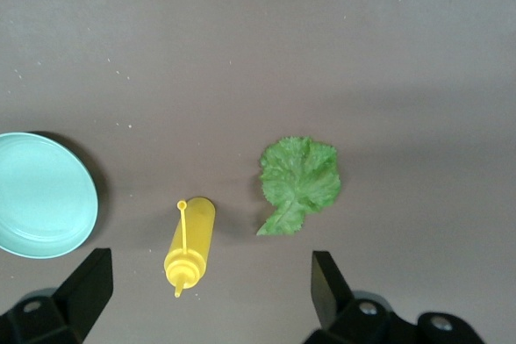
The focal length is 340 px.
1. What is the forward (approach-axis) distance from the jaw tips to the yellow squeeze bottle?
around 0.202 metres
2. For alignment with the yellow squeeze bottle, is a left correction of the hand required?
yep
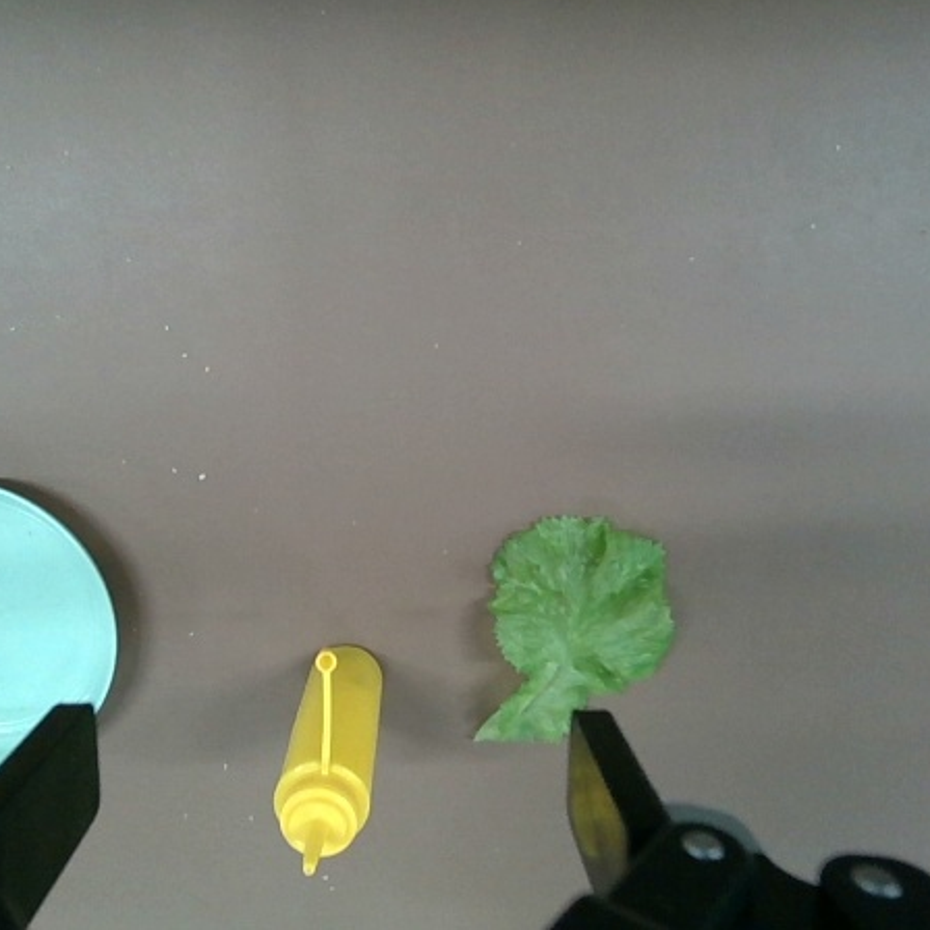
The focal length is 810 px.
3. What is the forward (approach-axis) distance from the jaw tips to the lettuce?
around 0.331 metres
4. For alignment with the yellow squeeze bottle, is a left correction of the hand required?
yep
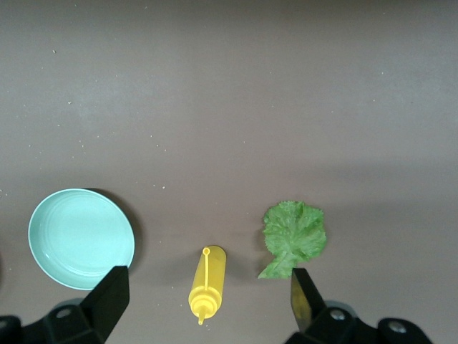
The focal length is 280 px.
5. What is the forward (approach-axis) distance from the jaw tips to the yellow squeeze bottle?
around 0.205 metres
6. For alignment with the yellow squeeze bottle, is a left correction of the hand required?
yep
